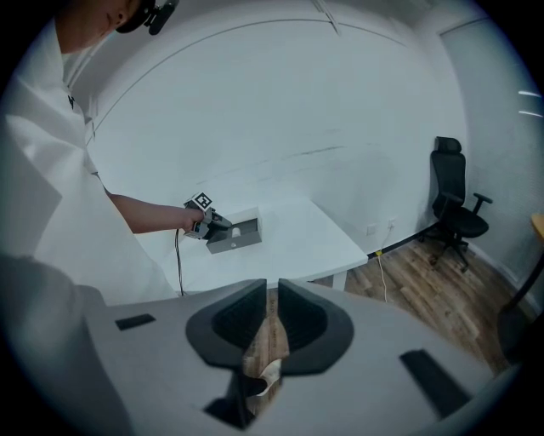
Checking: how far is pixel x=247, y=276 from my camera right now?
366 millimeters
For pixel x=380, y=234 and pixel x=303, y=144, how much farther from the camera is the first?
244 millimeters
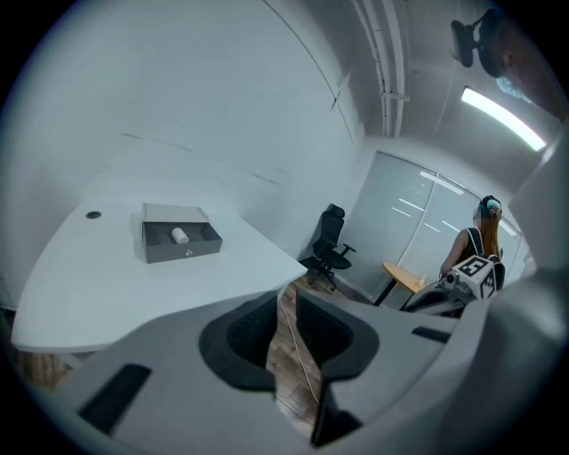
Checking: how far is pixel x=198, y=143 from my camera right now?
512 millimeters
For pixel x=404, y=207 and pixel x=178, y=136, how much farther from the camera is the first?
1166 millimeters
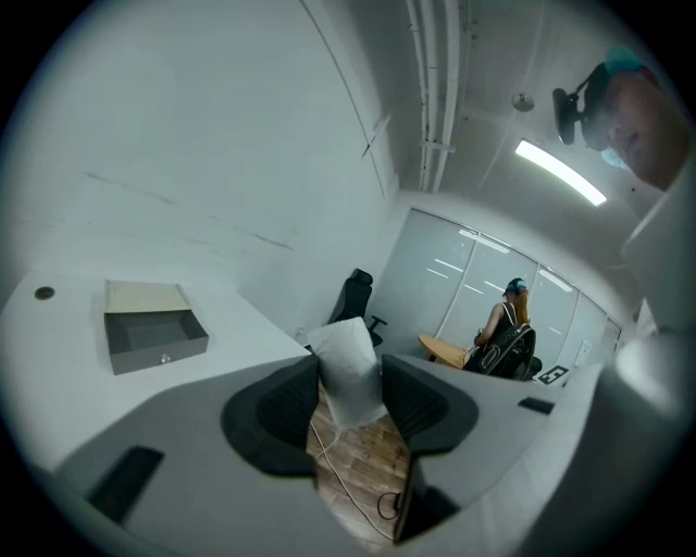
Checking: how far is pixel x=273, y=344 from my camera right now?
503 millimeters
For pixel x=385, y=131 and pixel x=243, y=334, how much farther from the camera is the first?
782 millimeters
